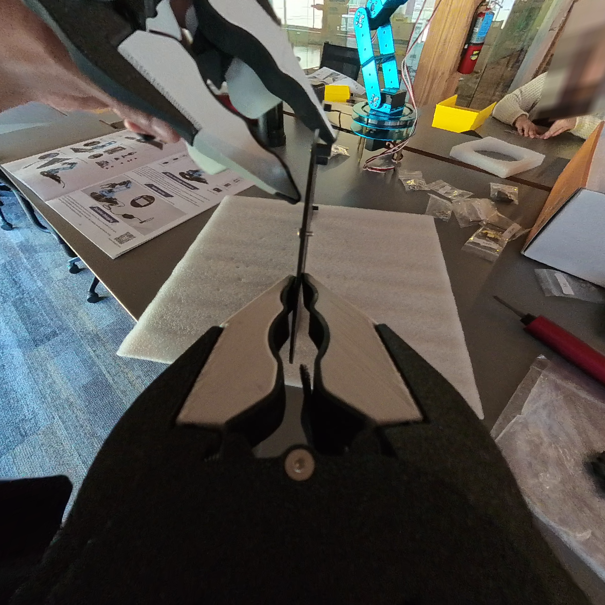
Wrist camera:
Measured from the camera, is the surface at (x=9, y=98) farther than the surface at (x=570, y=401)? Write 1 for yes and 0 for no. 0
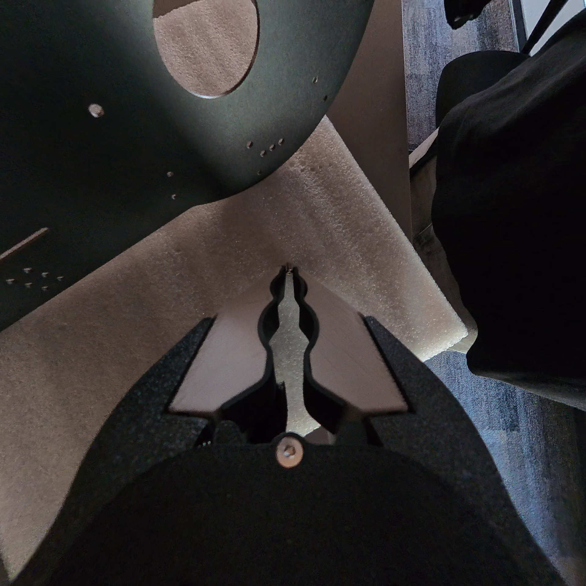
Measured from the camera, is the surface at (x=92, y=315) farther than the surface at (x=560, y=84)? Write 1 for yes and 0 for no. 0
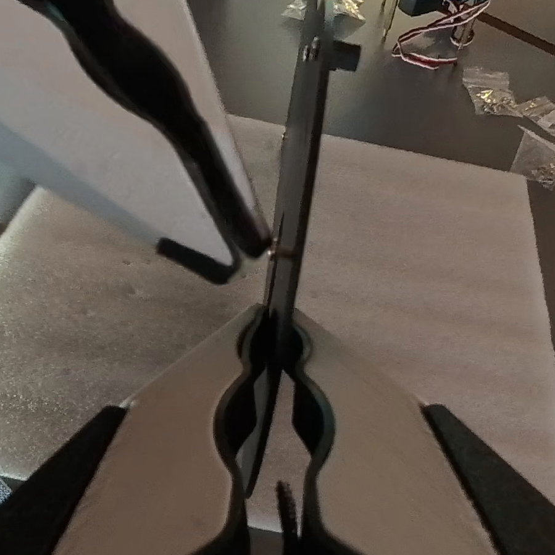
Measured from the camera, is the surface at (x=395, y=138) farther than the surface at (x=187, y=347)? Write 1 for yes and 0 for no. 1
